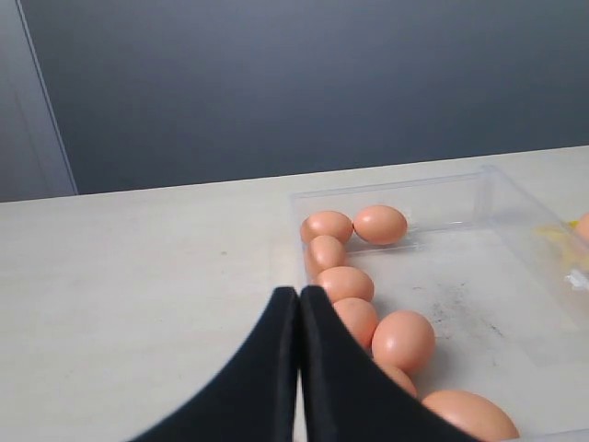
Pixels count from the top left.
How far into the scene is the surface at (213, 163), counting from the camera?
=> approx. 95.5 cm
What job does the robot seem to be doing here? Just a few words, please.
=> Picking up or sorting eggs
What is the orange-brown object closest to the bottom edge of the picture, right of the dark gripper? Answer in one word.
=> Egg
What's the distance from my viewpoint to the dark wall at (322, 83)?
=> approx. 90.2 cm
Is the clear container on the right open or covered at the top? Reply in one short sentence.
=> It is open at the top.
